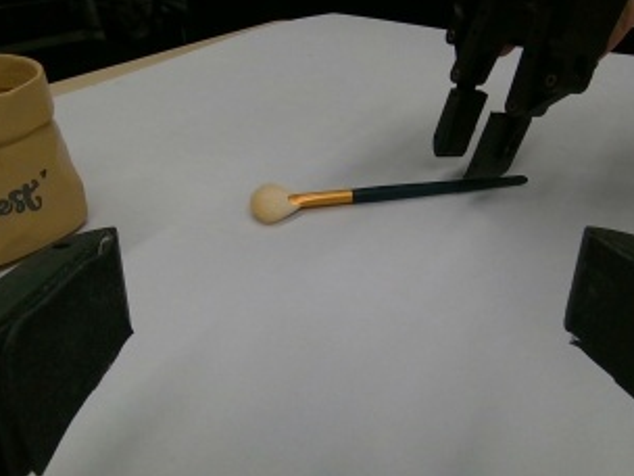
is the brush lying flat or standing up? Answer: lying flat
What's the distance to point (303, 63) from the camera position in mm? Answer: 466 millimeters
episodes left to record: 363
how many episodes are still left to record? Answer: There are 363 episodes left to record.
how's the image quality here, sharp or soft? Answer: a bit soft and grainy
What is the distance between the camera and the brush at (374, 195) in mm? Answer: 257 millimeters
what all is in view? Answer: A makeup brush, part of a tan container with lettering, dark gripper parts and a white tabletop.
